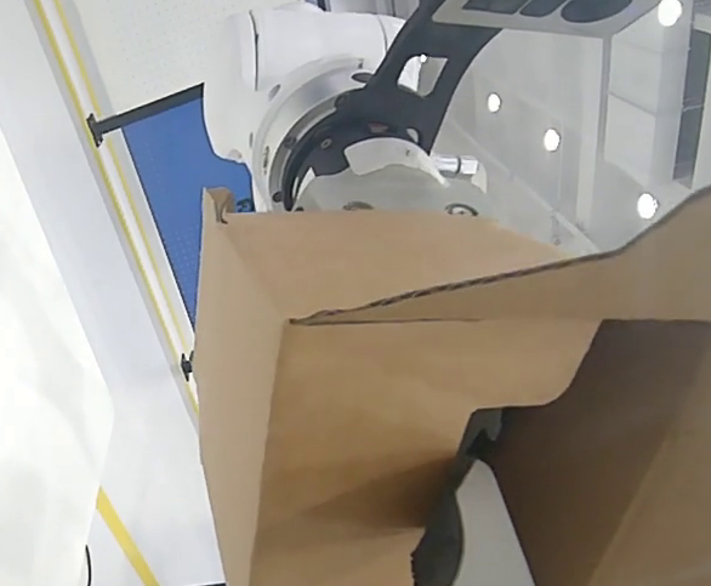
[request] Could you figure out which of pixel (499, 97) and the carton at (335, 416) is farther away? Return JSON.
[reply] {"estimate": "pixel (499, 97)"}
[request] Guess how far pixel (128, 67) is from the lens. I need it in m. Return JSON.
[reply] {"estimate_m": 2.80}
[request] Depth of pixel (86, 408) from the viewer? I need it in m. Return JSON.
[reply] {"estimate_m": 0.59}
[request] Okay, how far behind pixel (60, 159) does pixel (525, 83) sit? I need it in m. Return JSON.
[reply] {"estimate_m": 3.73}
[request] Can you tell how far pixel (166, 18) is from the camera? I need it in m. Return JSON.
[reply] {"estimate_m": 2.73}
